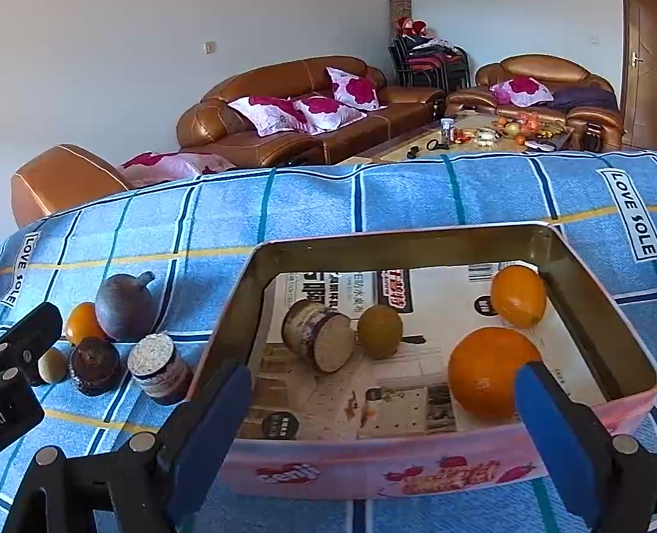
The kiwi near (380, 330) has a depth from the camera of eight inches.
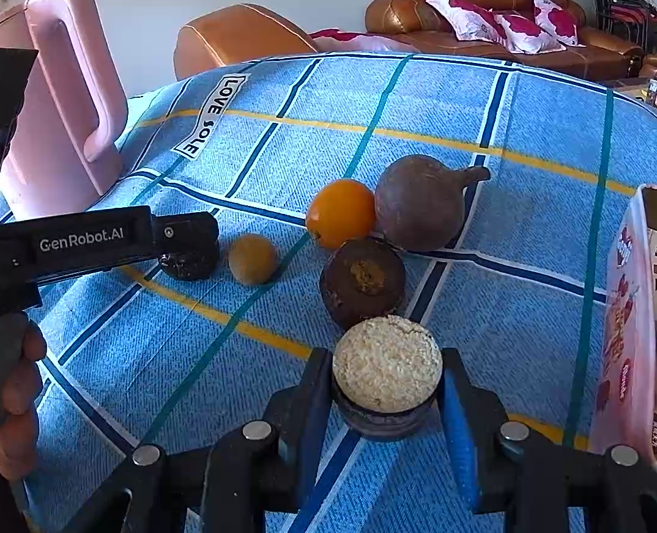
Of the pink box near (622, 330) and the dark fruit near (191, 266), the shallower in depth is the pink box.
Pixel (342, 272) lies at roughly six inches from the camera.
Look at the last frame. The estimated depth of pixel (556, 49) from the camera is sixty-nine inches.
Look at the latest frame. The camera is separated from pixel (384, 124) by nine inches.
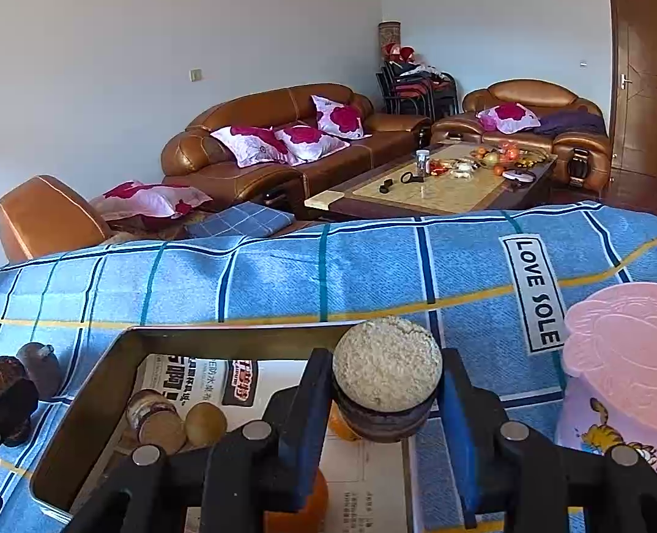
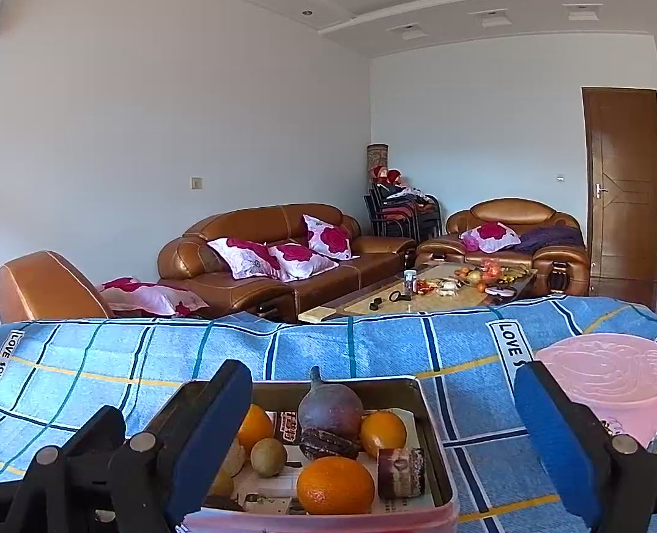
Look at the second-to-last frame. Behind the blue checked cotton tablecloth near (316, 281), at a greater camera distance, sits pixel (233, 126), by seventy-six inches.
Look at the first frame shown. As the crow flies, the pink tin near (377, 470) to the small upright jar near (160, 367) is five inches.
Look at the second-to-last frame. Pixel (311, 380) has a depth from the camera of four inches.
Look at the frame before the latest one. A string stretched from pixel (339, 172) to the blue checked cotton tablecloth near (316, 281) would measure eighty-three inches.
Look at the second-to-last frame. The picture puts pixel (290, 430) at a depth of three inches.
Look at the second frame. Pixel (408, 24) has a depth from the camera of seventy-one inches.
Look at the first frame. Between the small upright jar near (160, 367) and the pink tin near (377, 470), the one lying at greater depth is the small upright jar.
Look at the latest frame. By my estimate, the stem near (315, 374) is eleven inches from the camera.
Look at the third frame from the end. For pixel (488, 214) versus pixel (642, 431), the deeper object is pixel (488, 214).
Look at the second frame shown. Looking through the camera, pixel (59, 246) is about four inches away.
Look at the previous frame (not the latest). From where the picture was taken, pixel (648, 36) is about eighty-two inches away.
